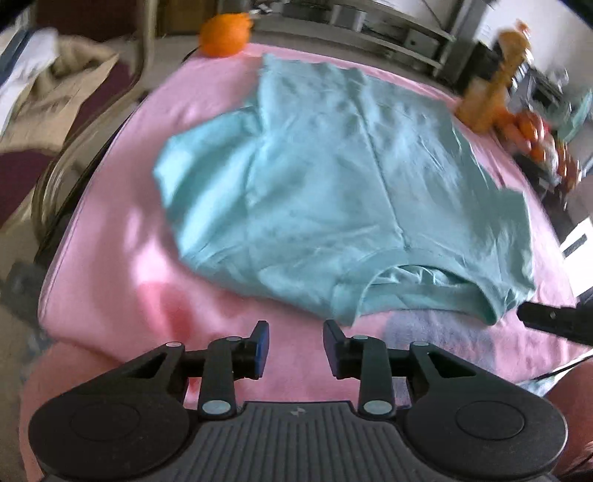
how far away is the light teal T-shirt at (333, 184) from the camera in this shot
Roughly is fine. Spell it out. Answer: two hundred fifty-six millimetres
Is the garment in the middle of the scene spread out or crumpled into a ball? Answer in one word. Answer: Spread
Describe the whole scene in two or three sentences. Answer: A light teal garment lies on a pink, cloth-covered surface, with its curved neckline towards the camera. Two black gripper jaws reach in from the bottom edge. Behind are a bright orange object, a chair with cloth on it at the left, and a cluttered area with orange and red items at the right.
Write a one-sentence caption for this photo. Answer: A black two-jawed gripper faces a light teal top laid out on a pink cloth.
Give the depth of the pink blanket at (111, 259) relative to the camera. Roughly is fine. Spell it out. Answer: one hundred seventy-four millimetres
I want to know how far the pink blanket at (111, 259) is from the light teal T-shirt at (333, 184). Roughly is fine. Spell it out. Answer: two hundred six millimetres
